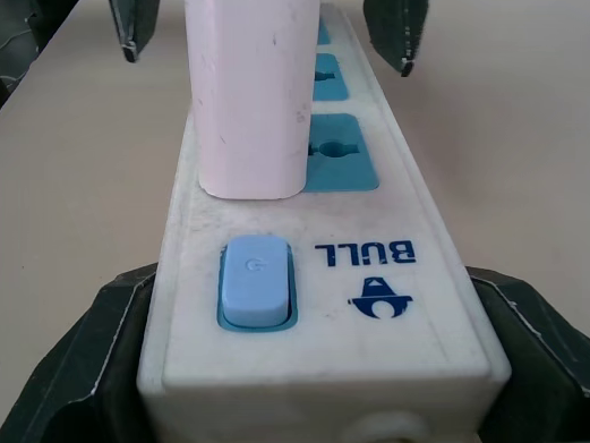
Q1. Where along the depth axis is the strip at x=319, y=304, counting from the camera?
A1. 7.4 cm

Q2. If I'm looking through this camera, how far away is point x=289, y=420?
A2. 6.9 cm

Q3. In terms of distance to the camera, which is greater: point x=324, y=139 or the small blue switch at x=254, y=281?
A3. point x=324, y=139

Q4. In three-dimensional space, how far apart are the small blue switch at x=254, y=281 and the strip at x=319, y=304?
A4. 1.1 cm

